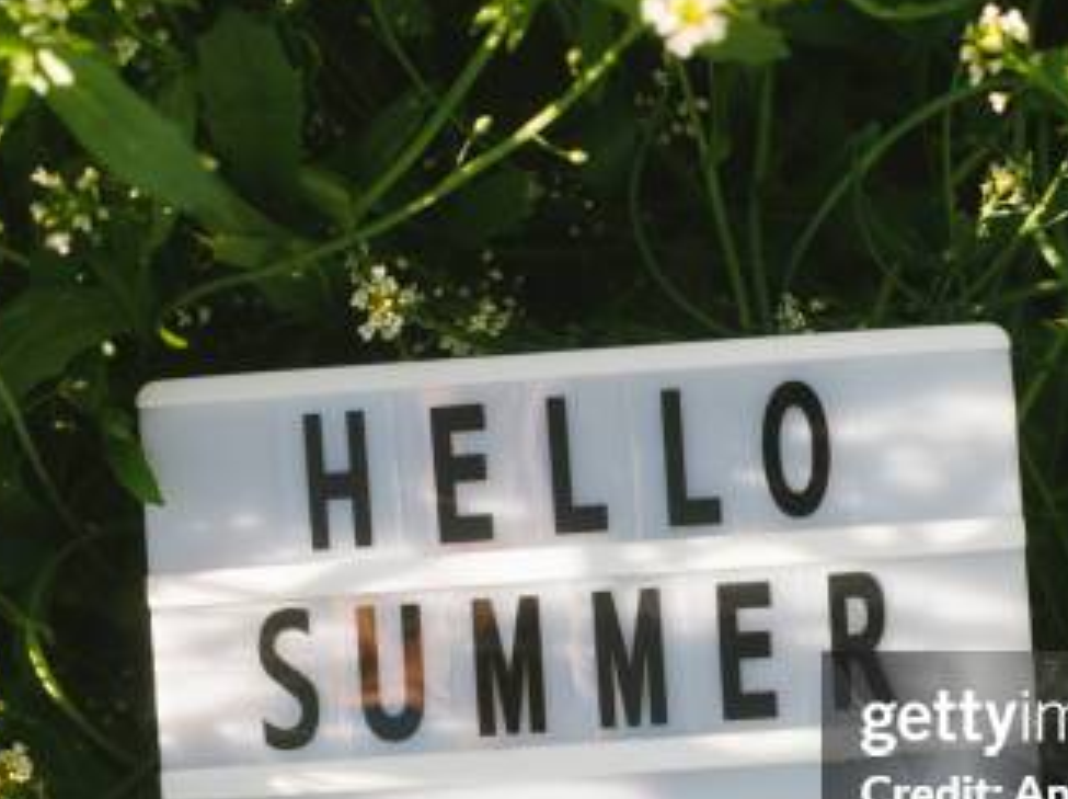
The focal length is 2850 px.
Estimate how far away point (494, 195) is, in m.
0.743
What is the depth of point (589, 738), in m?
0.716
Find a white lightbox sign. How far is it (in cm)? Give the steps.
Pixel: (560, 649)
Endpoints: (165, 741), (1020, 537)
Apparent size = √((1020 - 165)² + (741 - 537)²) = 879 px
Real size ≈ 22.1 cm
Depth = focal length × real size / apparent size = 2850 × 22.1 / 879 = 71.7 cm
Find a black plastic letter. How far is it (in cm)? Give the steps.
Pixel: (287, 678)
Endpoints: (280, 609), (297, 748)
Apparent size = √((297 - 280)² + (748 - 609)²) = 140 px
Real size ≈ 3.5 cm
Depth = focal length × real size / apparent size = 2850 × 3.5 / 140 = 71.2 cm
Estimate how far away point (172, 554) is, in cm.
71.7
